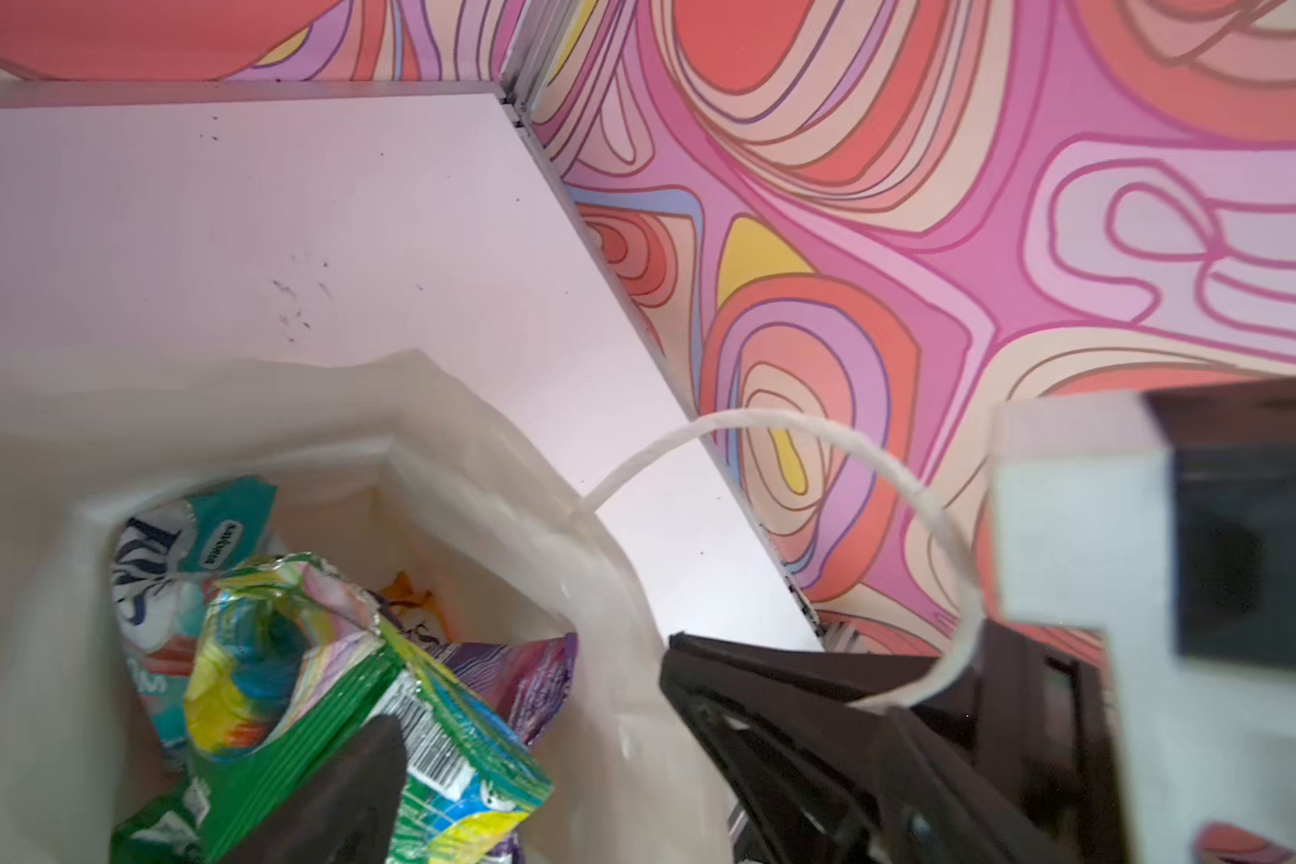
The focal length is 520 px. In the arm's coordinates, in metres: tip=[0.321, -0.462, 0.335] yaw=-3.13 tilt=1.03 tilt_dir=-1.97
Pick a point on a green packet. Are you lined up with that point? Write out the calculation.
Green packet: pixel (306, 663)
Going straight down, the gripper lands at: (468, 735)
Offset right in the picture ~ -0.046 m
Offset up in the picture ~ 0.021 m
Picture right, in the arm's axes = (cos(yaw), sin(yaw)) = (cos(-3.13), sin(-3.13)) = (-1.000, -0.012)
Picture up, in the arm's axes = (-sin(yaw), cos(yaw)) = (0.012, -1.000)
Move = offset right * picture right + offset up * picture up = -0.046 * (-1.000, -0.012) + 0.021 * (0.012, -1.000) = (0.046, -0.020) m
Target = tip + move = (0.321, -0.462) + (0.046, -0.020) = (0.367, -0.482) m
Distance to move = sqrt(0.046**2 + (-0.020)**2) = 0.050 m
Lined up (within 0.02 m)? 0.050 >= 0.02, so no
